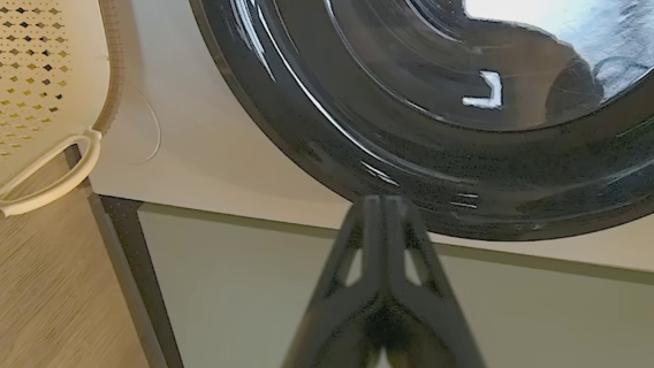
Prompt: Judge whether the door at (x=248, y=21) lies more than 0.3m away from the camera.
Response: yes

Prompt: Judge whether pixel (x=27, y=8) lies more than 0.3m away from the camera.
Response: yes

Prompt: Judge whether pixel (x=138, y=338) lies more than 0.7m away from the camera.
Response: yes

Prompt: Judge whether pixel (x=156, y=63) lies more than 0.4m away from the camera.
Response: yes

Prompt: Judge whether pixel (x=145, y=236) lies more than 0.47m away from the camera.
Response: yes

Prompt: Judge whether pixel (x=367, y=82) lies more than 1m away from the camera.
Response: no

